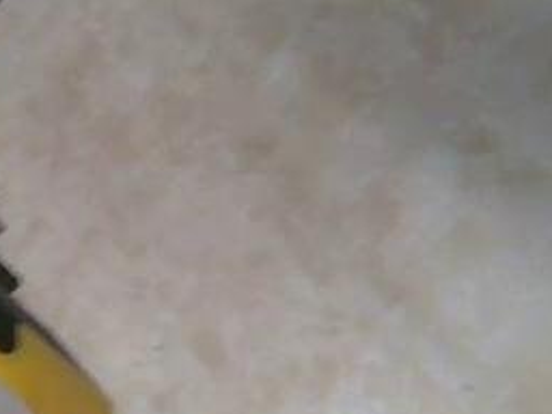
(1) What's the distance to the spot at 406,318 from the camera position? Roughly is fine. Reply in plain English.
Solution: Measured from the camera, the spot at 406,318 is 16in away.
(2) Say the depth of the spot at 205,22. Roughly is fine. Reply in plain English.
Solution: The distance from the camera to the spot at 205,22 is 20in.
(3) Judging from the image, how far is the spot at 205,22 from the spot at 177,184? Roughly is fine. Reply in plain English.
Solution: The distance from the spot at 205,22 to the spot at 177,184 is 4in.
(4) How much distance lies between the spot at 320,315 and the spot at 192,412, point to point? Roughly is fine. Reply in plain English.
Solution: The spot at 320,315 and the spot at 192,412 are 3in apart.
